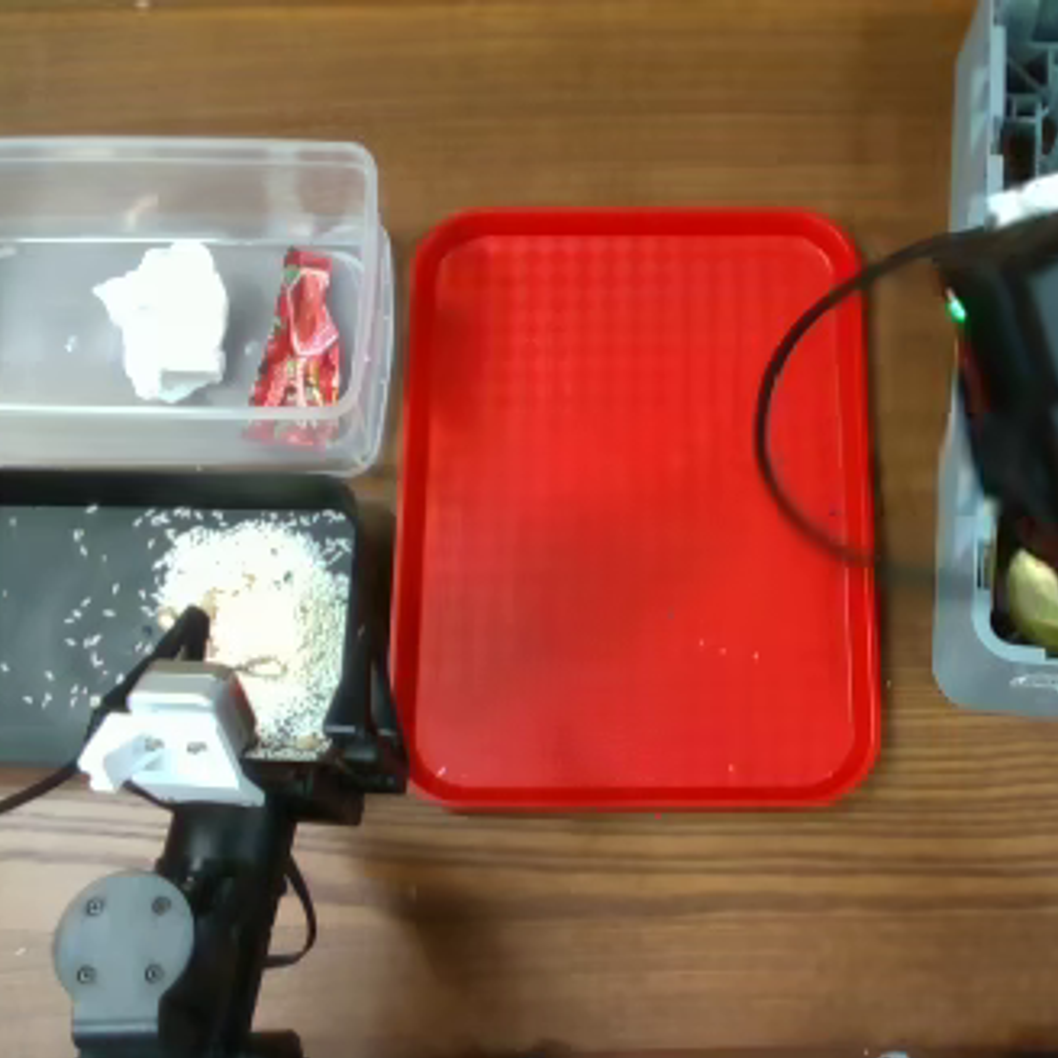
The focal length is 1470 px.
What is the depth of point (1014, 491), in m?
0.644
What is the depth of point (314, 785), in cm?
67.7
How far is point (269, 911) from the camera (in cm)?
68.4
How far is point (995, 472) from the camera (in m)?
0.642
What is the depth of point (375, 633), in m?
0.732
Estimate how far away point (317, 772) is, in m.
0.679
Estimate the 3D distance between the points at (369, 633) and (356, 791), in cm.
7.8
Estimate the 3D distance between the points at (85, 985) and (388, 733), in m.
0.195
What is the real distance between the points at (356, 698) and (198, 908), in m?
0.129
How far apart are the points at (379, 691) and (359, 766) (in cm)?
4.8
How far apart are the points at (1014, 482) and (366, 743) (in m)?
0.318
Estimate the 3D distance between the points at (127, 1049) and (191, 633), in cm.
23.7
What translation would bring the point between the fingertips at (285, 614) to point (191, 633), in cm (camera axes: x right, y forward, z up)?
-4.9, 0.4, -1.0
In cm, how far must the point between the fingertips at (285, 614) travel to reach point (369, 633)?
5.5
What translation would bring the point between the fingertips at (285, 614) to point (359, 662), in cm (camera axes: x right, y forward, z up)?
4.6, -3.9, -2.2
